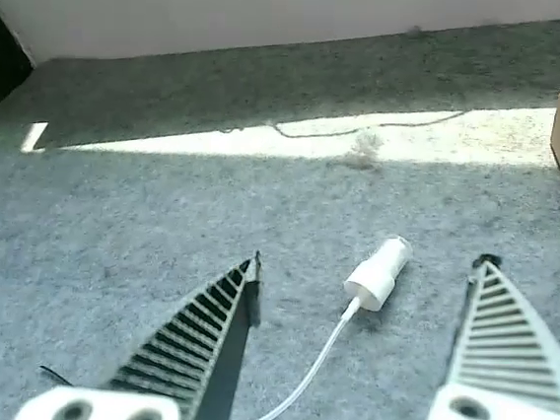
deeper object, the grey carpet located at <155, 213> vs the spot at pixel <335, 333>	The grey carpet located at <155, 213>.
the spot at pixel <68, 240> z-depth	335 mm.
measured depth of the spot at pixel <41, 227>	351 mm.
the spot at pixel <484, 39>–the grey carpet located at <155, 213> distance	312 mm.
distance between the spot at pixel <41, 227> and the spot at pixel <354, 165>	248 mm.
